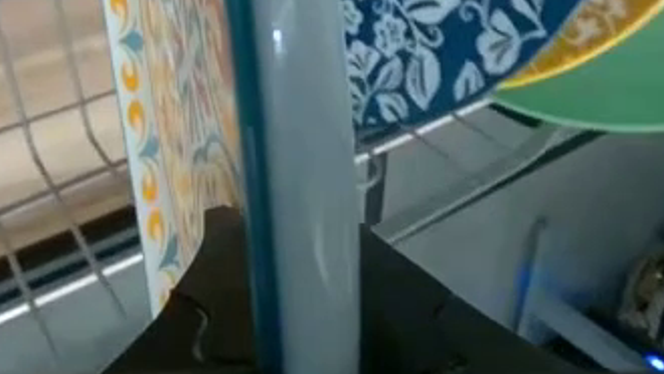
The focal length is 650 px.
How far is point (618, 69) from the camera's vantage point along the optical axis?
0.258 metres

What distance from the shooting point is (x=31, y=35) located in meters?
0.275

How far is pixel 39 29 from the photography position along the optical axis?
10.86 inches

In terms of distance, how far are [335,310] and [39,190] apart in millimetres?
282

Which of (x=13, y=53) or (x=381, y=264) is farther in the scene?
(x=13, y=53)

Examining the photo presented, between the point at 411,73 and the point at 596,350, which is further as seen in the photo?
the point at 596,350

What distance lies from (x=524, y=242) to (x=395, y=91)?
2540 millimetres

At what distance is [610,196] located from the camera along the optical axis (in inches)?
116.23

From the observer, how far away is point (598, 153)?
2691 mm

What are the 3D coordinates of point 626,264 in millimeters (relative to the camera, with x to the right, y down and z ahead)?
(1430, 371, 3457)

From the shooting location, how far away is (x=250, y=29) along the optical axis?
0.062m

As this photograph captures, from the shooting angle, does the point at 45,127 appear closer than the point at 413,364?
No

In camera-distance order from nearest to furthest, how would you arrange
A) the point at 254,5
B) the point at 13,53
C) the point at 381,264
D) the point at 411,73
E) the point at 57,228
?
the point at 254,5, the point at 381,264, the point at 411,73, the point at 13,53, the point at 57,228

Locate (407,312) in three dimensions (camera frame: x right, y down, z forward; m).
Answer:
(0.008, 0.013, 0.074)

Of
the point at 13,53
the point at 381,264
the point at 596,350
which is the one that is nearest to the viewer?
the point at 381,264

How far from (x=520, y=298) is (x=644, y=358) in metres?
0.478

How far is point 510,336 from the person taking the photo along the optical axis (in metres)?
0.070

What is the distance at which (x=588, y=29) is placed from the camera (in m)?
0.216

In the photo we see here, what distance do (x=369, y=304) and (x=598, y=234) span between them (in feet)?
10.508

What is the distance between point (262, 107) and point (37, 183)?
28.2 centimetres

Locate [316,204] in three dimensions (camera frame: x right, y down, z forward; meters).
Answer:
(-0.002, 0.002, 0.067)

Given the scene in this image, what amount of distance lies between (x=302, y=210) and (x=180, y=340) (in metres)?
0.018

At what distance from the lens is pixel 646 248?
11.516ft
